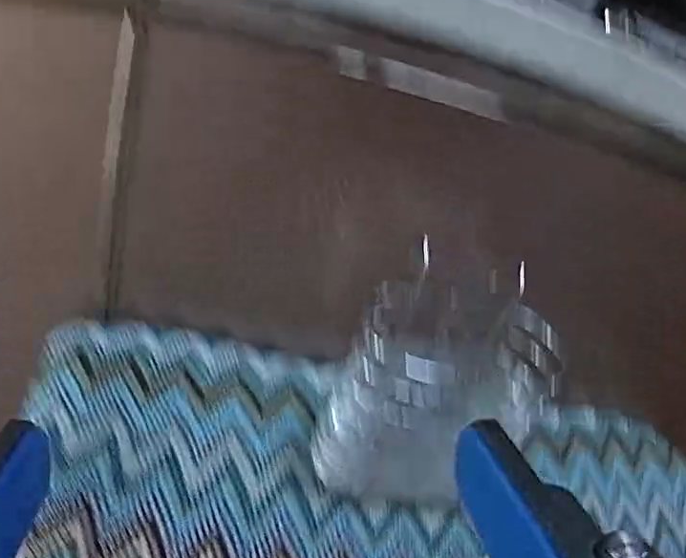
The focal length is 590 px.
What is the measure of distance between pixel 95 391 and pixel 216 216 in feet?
0.53

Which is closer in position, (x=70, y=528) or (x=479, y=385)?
(x=70, y=528)

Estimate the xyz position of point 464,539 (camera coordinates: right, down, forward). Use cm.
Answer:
(9.3, 18.8, 39.3)

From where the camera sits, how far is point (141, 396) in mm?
419

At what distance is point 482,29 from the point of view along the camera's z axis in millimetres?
365

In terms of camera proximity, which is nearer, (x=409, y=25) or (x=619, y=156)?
(x=409, y=25)

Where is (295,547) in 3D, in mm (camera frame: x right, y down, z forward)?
(-26, 173, 351)

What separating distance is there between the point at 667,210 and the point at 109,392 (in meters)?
0.47

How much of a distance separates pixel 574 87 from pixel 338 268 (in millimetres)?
231

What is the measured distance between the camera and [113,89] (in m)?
0.39

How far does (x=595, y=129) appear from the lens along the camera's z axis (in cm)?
40.8

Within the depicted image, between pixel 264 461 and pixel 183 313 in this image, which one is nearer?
pixel 264 461

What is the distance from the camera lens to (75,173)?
41.9 cm

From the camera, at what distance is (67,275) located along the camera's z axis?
0.47 meters

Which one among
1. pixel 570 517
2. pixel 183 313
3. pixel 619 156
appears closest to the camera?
pixel 570 517

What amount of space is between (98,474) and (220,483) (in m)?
0.08

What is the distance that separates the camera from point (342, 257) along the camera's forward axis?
46.4cm

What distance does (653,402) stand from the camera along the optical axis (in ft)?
1.85

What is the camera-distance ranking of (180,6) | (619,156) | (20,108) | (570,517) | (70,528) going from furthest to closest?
(619,156) > (20,108) > (180,6) > (70,528) > (570,517)

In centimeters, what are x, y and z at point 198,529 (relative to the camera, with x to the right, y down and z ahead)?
(-8.7, 15.9, 33.9)

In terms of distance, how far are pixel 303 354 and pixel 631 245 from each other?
0.30 meters

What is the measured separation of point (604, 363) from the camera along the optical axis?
1.744 ft

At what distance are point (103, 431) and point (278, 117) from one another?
253 millimetres
